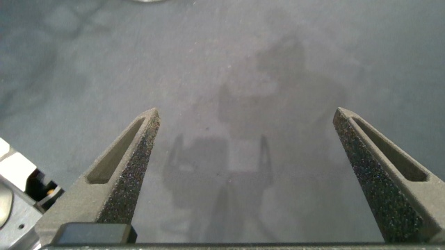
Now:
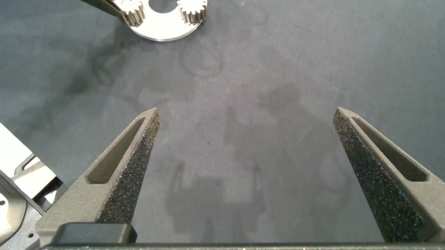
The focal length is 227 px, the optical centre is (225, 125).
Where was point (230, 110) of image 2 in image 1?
[231, 89]
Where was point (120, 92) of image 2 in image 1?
[101, 69]
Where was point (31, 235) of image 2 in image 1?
[22, 226]
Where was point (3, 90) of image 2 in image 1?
out of view
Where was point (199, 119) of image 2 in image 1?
[196, 101]
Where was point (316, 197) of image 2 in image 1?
[326, 186]
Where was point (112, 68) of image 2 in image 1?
[89, 40]
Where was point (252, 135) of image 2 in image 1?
[257, 118]
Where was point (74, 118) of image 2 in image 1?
[49, 102]
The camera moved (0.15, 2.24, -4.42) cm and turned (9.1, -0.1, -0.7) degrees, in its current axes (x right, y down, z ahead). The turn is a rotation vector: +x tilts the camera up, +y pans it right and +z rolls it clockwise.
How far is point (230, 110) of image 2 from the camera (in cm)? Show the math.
In image 1: (231, 89)
Lens distortion: small
Corrected for the turn = (231, 89) rotated by (-9.1, 0.1, 0.7) degrees = (232, 125)
Shift in y = 125 - 110 = 15 px
Pixels from centre = 125 - 125 = 0 px
Depth = (focal length * move down - pixels from centre * move ahead) / shift = (227 * 2.24 - 0 * (-4.42)) / 15 = (508.48 - 0) / 15 = 508.48 / 15 = 33.9 cm
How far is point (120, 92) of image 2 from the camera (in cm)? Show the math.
In image 1: (101, 69)
Lens distortion: small
Corrected for the turn = (101, 69) rotated by (-9.1, 0.1, 0.7) degrees = (105, 105)
Shift in x = 105 - 120 = -15 px
Pixels from centre = 105 - 225 = -120 px
Depth = (focal length * move right - pixels from centre * move ahead) / shift = (227 * 0.15 - (-120) * (-4.42)) / (-15) = (34.05 - 530.4) / (-15) = -496.35 / (-15) = 33.1 cm
